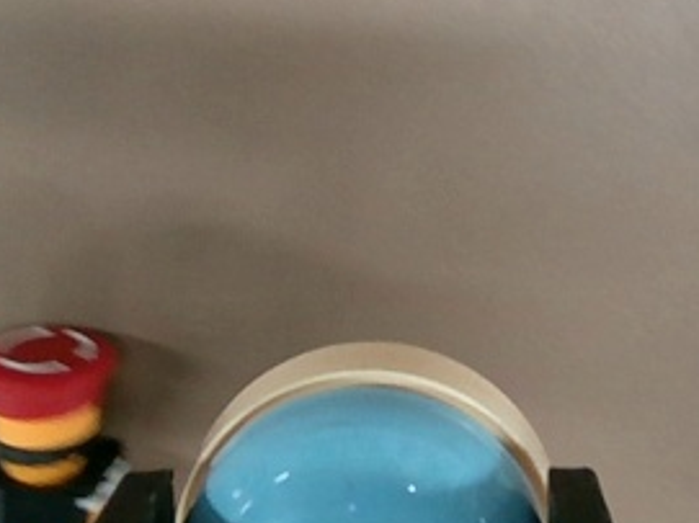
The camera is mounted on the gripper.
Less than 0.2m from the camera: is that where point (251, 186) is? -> no
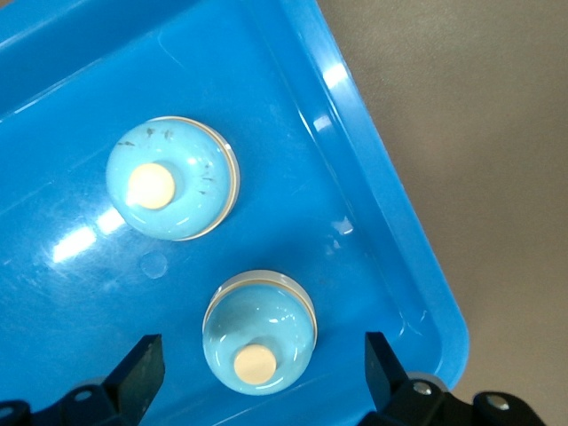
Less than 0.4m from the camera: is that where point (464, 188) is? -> yes
